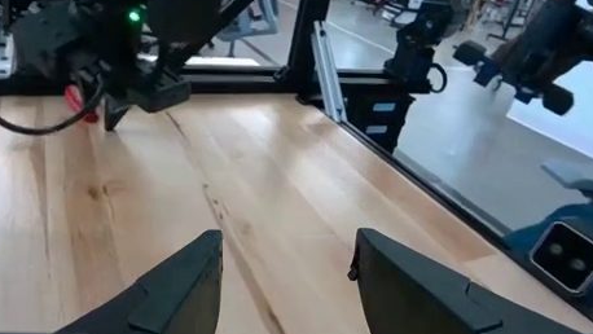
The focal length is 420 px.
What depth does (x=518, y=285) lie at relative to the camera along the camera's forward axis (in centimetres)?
35.3

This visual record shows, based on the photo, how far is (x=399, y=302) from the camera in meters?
0.082

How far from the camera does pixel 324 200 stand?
406 millimetres

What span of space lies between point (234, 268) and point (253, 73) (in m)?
0.413

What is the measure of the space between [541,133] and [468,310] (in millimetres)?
3592

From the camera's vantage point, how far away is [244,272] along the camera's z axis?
0.978 ft

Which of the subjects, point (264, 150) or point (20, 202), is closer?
point (20, 202)

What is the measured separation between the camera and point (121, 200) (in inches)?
13.39

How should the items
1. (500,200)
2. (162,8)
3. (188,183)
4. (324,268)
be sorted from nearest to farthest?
(162,8)
(324,268)
(188,183)
(500,200)

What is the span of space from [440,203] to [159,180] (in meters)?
0.283

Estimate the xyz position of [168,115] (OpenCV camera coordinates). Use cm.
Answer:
(-15.7, -6.3, 50.4)

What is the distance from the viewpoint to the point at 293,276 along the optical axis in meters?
0.307

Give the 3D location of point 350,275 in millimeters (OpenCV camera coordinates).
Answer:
(40, 81, 318)

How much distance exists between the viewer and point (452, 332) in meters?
0.066

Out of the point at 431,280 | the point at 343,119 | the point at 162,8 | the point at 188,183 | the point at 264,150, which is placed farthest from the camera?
the point at 343,119

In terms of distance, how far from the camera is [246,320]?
262 mm

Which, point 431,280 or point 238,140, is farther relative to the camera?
point 238,140

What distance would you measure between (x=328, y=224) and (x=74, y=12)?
276 mm

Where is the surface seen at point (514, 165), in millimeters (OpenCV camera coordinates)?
(1290, -10, 2618)

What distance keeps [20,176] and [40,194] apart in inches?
1.38

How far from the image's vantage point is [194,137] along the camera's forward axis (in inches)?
18.32

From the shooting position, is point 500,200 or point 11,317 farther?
point 500,200

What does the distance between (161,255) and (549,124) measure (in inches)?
134.42
